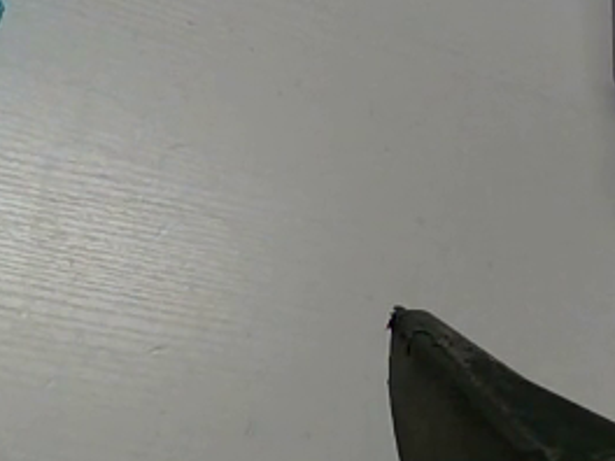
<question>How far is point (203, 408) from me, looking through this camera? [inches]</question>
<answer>14.0 inches.</answer>
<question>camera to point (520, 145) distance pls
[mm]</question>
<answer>450 millimetres.</answer>
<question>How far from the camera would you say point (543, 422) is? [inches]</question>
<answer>3.9 inches.</answer>
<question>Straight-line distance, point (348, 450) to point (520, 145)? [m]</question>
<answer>0.170 metres.</answer>
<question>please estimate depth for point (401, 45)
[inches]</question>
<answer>16.9 inches.</answer>
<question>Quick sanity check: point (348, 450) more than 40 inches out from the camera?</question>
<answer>No.</answer>
